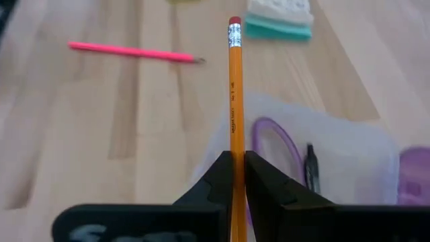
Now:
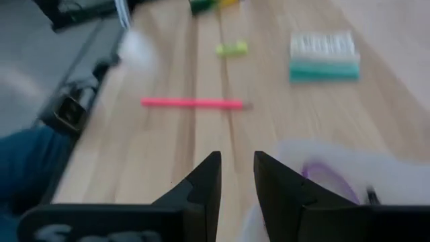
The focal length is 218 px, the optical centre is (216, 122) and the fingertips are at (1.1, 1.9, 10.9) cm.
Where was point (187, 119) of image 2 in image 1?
[129, 70]
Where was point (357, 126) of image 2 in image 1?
[304, 86]
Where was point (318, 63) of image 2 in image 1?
[274, 19]
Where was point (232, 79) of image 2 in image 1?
[182, 28]
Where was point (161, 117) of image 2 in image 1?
[97, 65]
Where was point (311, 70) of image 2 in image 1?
[267, 25]
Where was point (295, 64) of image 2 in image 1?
[252, 17]
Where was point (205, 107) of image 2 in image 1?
[151, 57]
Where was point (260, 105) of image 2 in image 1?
[212, 60]
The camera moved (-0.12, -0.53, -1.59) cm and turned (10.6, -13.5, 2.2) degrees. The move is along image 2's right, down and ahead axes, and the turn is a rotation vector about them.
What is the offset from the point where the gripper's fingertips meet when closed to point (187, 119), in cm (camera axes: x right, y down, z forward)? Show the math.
Same point in image 1: (129, 70)
Lens distortion: small
Without the rotation = (129, 70) rotated by (-10.6, 13.5, -2.2) degrees = (185, 115)
Disparity in y = 115 - 119 = -4 px, too small to triangulate
Estimated depth ~ 28.8 cm
Right of the camera = (x - centre x) * depth / focal length = (187 - 216) * 28.8 / 218 = -3.8 cm
Down from the camera = (y - centre y) * depth / focal length = (119 - 122) * 28.8 / 218 = -0.4 cm
From the fingertips = (right, down, depth) - fingertips = (-3.8, -0.4, 28.8) - (1.1, 1.9, 10.9) = (-4.9, -2.3, 17.9) cm
Between the fingers? no
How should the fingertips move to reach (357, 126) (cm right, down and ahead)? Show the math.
Same point in image 1: (304, 86)
Lens distortion: small, but the point shifts too little to triangulate reliably
Estimated depth ~ 21.8 cm
Right of the camera ~ 14.3 cm
Down from the camera ~ 0.4 cm
From the fingertips = (right, down, depth) - fingertips = (14.3, 0.4, 21.8) - (1.1, 1.9, 10.9) = (13.2, -1.5, 10.9) cm
Between the fingers? no
